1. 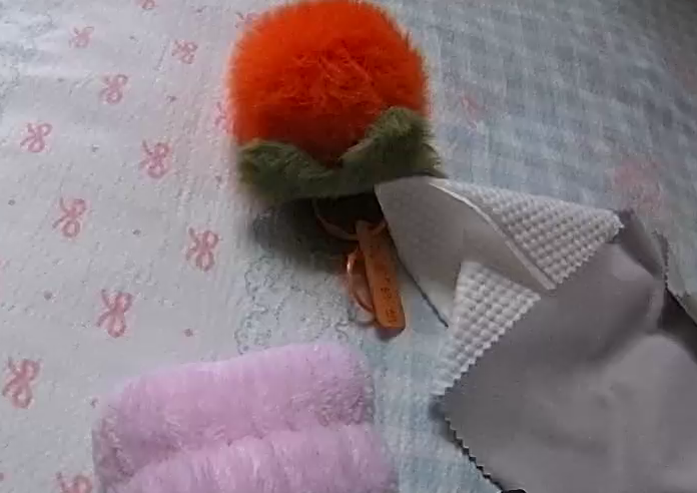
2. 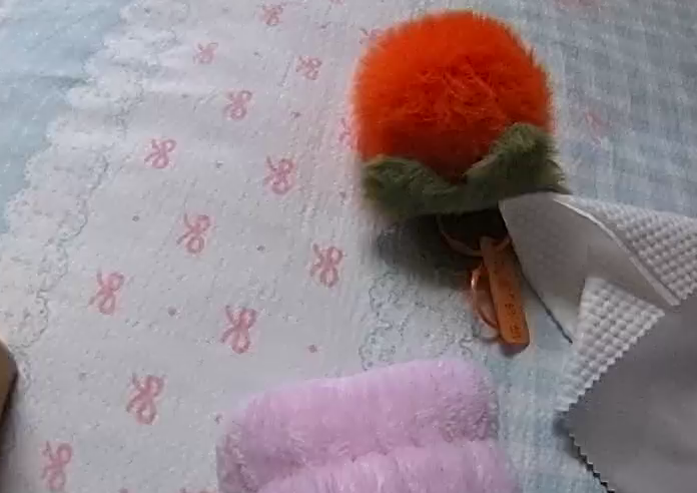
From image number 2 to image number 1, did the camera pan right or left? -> right
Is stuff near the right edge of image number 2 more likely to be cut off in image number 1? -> no
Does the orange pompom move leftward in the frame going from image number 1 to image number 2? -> no
